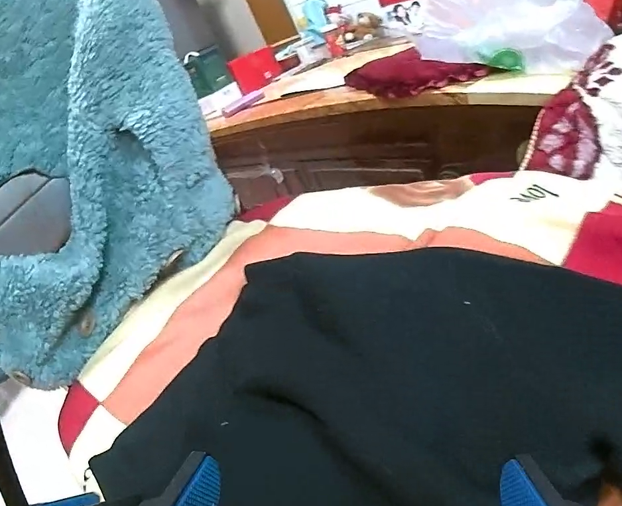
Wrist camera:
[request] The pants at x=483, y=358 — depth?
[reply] about 18.1 centimetres
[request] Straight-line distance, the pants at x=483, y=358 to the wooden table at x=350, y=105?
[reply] about 73.5 centimetres
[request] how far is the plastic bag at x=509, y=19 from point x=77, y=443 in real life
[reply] about 86.2 centimetres
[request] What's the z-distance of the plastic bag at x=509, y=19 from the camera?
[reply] about 58.6 centimetres
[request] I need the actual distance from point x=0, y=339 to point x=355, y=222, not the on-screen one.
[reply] about 39.1 centimetres
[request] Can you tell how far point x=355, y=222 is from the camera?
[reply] about 39.0 centimetres
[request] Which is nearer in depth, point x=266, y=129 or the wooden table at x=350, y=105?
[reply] the wooden table at x=350, y=105
